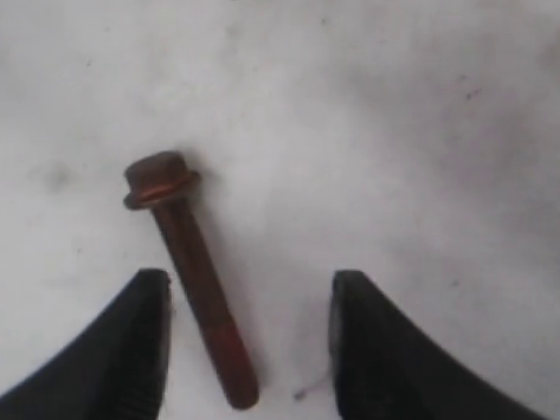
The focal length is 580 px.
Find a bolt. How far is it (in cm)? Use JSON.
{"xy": [161, 180], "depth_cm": 14.3}
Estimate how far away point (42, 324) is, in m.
0.174
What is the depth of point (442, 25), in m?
0.139
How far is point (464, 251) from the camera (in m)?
0.150
